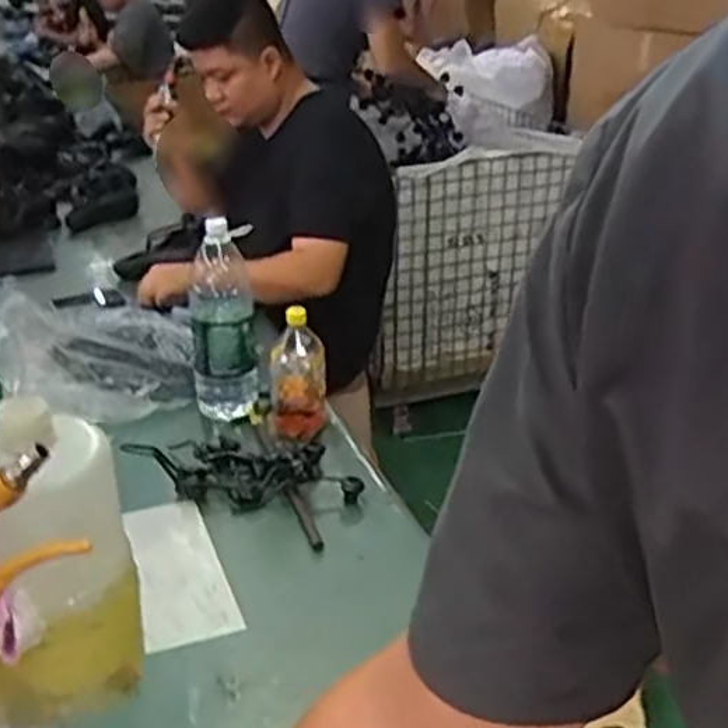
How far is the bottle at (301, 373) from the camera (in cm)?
139.5
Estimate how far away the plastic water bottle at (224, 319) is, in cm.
143.4
